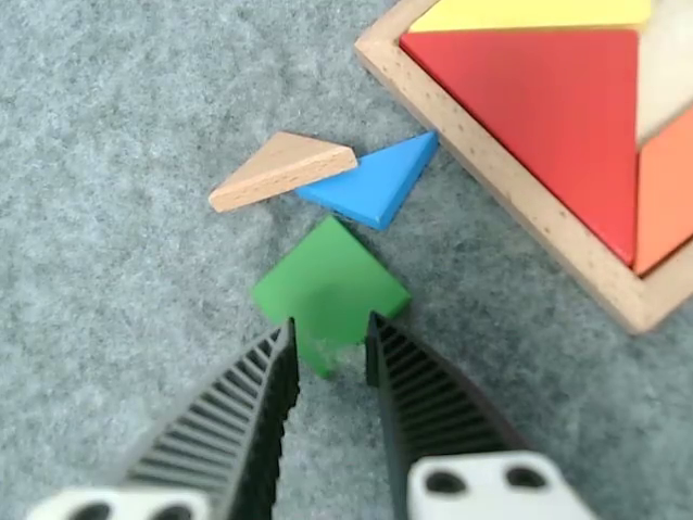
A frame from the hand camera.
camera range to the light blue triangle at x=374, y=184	137 millimeters
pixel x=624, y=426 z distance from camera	128 millimeters
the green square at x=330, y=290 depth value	134 millimeters
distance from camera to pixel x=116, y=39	171 millimeters
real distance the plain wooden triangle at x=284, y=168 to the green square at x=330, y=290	36 millimeters
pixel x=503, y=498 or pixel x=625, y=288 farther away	pixel x=625, y=288
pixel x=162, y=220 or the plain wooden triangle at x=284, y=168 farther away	pixel x=162, y=220
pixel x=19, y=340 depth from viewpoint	161 millimeters
